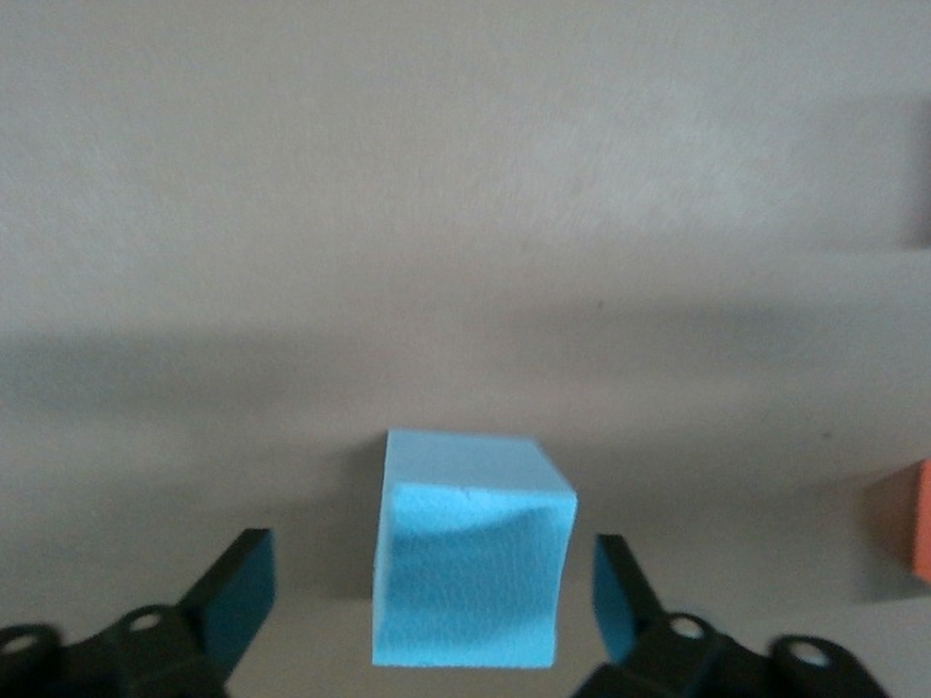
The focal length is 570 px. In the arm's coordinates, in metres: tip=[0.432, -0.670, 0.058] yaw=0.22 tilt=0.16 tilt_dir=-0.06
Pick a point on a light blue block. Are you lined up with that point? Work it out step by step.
Light blue block: at (476, 508)
Going straight down, the gripper lands at: (434, 568)
Error right in the image ≈ 0.011 m
Error up in the image ≈ 0.022 m
Image right, in the arm's axes = (cos(yaw), sin(yaw)) = (cos(0.22), sin(0.22)) = (0.976, 0.218)
Image up, in the arm's axes = (-sin(yaw), cos(yaw)) = (-0.218, 0.976)
Move = error right * image right + error up * image up = 0.011 * (0.976, 0.218) + 0.022 * (-0.218, 0.976) = (0.006, 0.024) m
Target = tip + move = (0.432, -0.670) + (0.006, 0.024) = (0.438, -0.646) m
Length of the move = sqrt(0.006^2 + 0.024^2) = 0.025 m
Lined up (within 0.02 m)? 0.025 >= 0.02, so no
